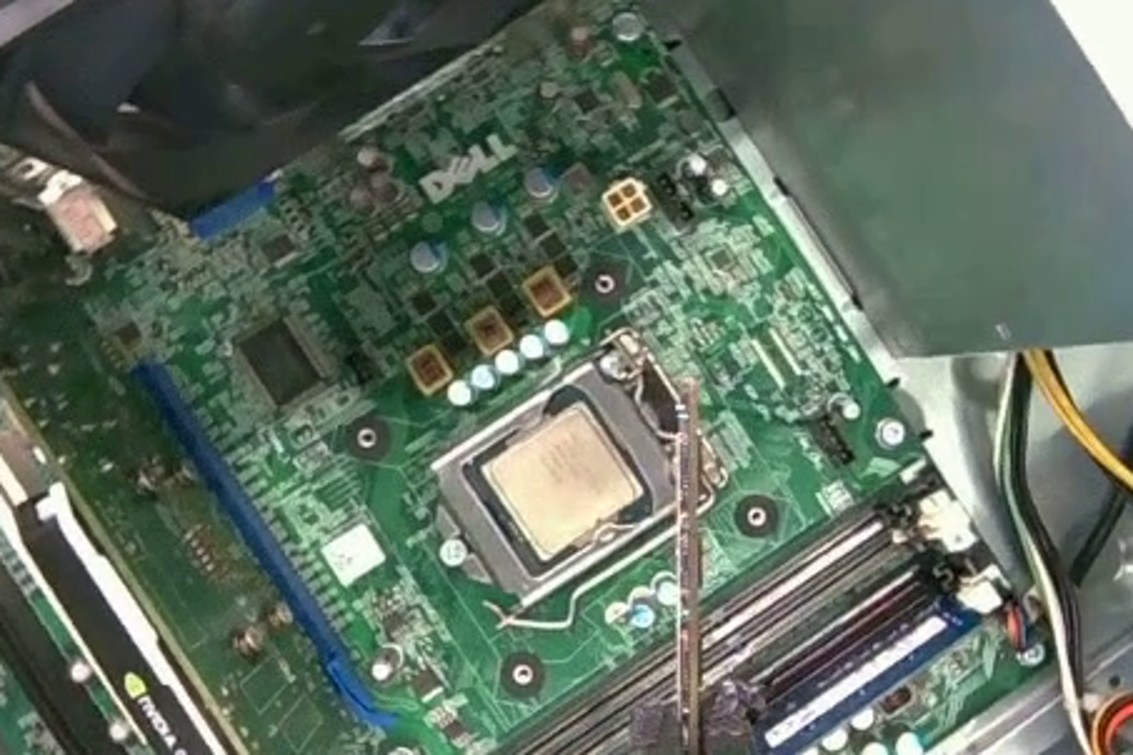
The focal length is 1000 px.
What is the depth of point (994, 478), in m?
0.282
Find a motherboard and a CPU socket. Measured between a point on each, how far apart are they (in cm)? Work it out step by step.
Motherboard: at (273, 501), depth ~ 26.1 cm
CPU socket: at (558, 488), depth ~ 26.0 cm
Offset in the image plane ~ 7.6 cm
Depth offset = 26.1 - 26.0 = 0.1 cm
Distance = sqrt(offset in the image plane**2 + depth offset**2) = sqrt(7.6**2 + 0.1**2) = 7.6 cm
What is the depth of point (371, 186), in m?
0.256
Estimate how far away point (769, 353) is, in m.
0.271
